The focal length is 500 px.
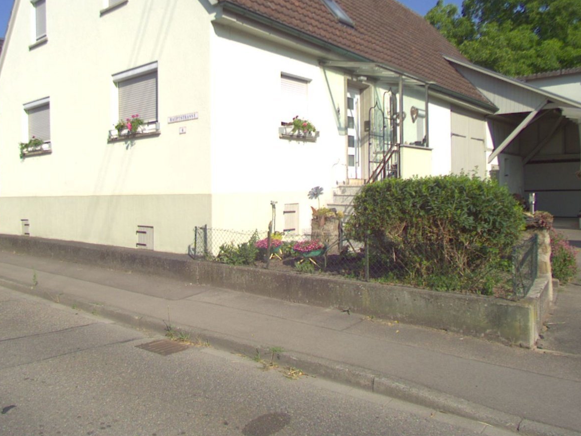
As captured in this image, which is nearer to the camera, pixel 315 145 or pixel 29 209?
pixel 315 145

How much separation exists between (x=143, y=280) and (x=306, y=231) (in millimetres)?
3331

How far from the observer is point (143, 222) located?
8904mm

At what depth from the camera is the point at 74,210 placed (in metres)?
10.5

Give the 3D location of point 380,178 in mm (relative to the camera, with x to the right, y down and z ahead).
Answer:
(2093, -916, 12130)

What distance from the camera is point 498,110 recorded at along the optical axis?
19108 millimetres

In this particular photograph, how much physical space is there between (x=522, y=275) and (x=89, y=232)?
26.1 feet

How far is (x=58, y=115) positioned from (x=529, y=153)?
66.1 feet

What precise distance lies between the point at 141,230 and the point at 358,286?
429 cm

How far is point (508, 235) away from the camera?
5.54m

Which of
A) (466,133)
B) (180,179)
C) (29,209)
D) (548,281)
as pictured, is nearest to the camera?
(548,281)

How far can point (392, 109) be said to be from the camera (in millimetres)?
13095

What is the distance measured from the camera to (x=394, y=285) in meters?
5.96

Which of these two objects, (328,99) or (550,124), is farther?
(550,124)

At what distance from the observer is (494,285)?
585 centimetres

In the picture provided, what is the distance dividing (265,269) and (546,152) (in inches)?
763

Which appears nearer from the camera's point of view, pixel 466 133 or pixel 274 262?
pixel 274 262

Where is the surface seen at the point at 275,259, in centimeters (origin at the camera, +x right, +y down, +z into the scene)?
(-25, 63, 783)

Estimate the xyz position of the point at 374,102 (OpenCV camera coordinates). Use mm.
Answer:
(1994, -2727, 12314)

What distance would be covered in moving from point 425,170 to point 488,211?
577cm

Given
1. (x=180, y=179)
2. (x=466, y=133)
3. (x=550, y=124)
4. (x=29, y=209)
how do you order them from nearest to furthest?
(x=180, y=179) < (x=29, y=209) < (x=466, y=133) < (x=550, y=124)

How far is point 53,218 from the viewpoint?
1096 cm

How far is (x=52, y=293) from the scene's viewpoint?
29.4 feet
